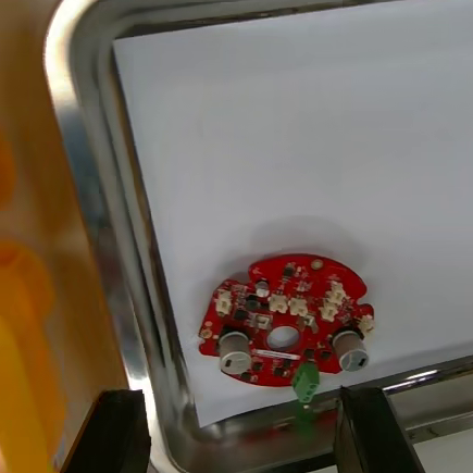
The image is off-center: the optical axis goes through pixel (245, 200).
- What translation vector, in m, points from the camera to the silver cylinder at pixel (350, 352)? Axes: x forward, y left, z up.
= 0.222, -0.055, -0.080
